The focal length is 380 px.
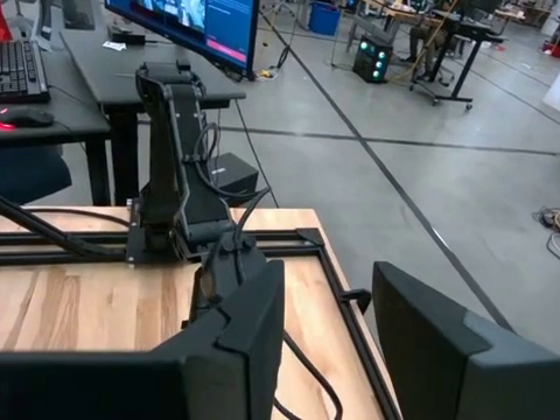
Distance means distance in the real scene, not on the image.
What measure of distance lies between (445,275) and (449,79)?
4.34 meters

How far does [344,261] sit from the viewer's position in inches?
89.87

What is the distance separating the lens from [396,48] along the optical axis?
5.81 meters

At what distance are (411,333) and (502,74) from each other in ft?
25.08

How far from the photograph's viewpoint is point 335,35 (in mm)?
6401

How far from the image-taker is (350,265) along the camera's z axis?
2.27m

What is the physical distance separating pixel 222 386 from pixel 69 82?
1401mm

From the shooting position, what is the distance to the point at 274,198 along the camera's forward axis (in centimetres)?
265.8

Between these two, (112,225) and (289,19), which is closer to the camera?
(112,225)

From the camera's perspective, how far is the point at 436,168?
3.49 metres

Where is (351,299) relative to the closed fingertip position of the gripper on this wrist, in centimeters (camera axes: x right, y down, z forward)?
(14.0, 17.2, 69.6)

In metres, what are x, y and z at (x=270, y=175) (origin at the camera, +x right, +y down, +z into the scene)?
(-0.071, -0.259, 2.875)

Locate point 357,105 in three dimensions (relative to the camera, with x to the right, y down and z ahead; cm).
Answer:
(89.8, -120.1, 433.6)

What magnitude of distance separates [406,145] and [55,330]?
3.65 m

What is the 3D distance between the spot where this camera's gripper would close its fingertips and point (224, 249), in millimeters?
284

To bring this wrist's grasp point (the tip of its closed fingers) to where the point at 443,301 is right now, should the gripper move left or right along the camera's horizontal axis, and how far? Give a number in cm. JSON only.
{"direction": "right", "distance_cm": 1.9}

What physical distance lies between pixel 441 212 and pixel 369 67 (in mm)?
2948

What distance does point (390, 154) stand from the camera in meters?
3.55

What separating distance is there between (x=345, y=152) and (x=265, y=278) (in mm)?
3405

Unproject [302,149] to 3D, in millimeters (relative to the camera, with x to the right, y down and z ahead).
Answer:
(201, -519, 3288)

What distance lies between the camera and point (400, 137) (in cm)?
388.7

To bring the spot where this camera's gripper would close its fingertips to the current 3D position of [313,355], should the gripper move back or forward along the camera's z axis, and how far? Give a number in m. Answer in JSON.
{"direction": "forward", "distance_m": 0.596}

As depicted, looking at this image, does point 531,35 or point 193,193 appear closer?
point 193,193

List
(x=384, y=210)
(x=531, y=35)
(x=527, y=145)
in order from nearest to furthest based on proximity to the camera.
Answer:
(x=384, y=210)
(x=527, y=145)
(x=531, y=35)

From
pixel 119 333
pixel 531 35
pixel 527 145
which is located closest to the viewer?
pixel 119 333

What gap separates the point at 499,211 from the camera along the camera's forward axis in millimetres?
3103

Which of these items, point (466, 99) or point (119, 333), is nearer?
point (119, 333)
